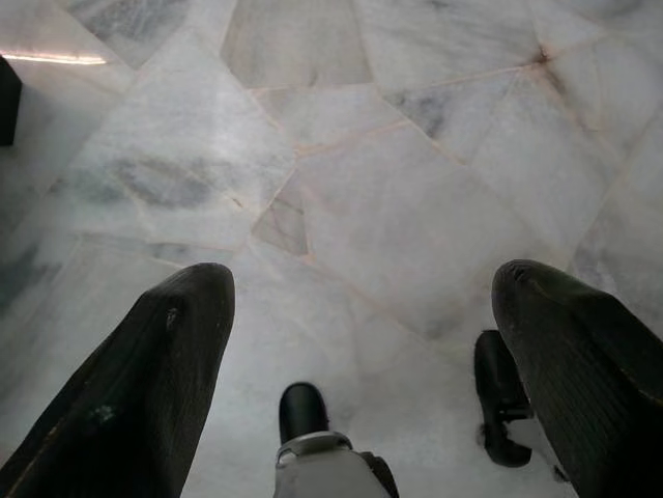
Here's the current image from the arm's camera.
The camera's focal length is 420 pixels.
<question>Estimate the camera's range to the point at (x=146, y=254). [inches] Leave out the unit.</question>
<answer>26.8</answer>
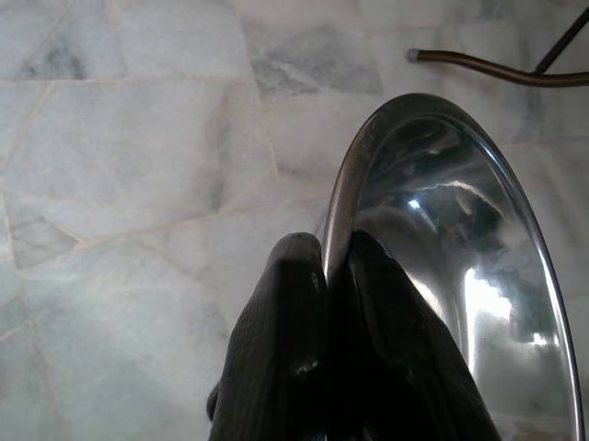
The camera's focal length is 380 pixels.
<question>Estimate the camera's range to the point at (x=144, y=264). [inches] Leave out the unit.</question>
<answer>25.0</answer>
